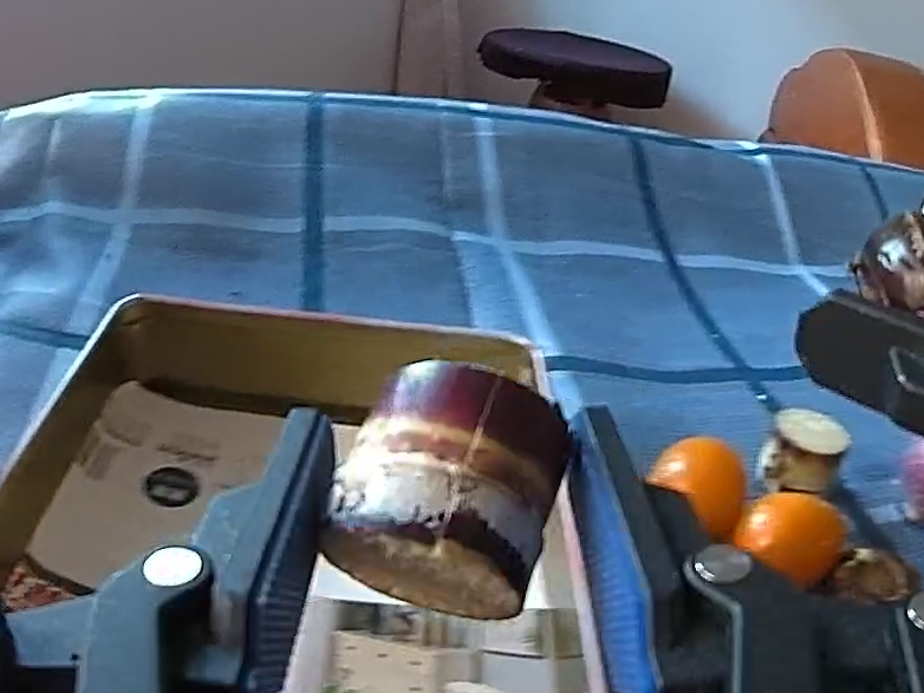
Order the tin near (78, 392) and the purple chunk near (447, 489) by distance to the camera: which is closest?
a. the tin b. the purple chunk
b
What's the purple chunk near (447, 489)'s width, in centimeters?
3.0 centimetres
How far does the purple chunk near (447, 489) sit from the tin near (78, 392)?
a. 15.8 centimetres b. 30.7 centimetres
a
